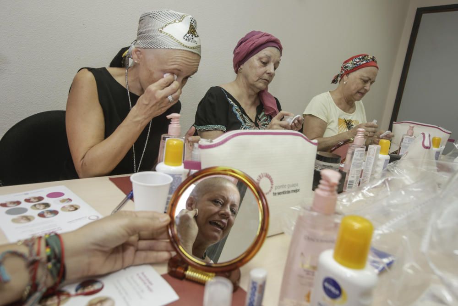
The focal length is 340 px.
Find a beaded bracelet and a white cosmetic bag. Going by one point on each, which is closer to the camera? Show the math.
Beaded bracelet: at (55, 259), depth: about 44.4 cm
White cosmetic bag: at (267, 164), depth: about 65.5 cm
Compare the depths: 44.4 < 65.5
Closer to the camera: beaded bracelet
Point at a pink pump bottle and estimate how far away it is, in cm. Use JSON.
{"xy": [354, 161], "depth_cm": 91.0}
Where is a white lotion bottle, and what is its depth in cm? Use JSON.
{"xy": [173, 164], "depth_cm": 61.8}
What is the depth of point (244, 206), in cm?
57.0
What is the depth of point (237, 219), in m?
0.57
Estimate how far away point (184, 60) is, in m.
0.94
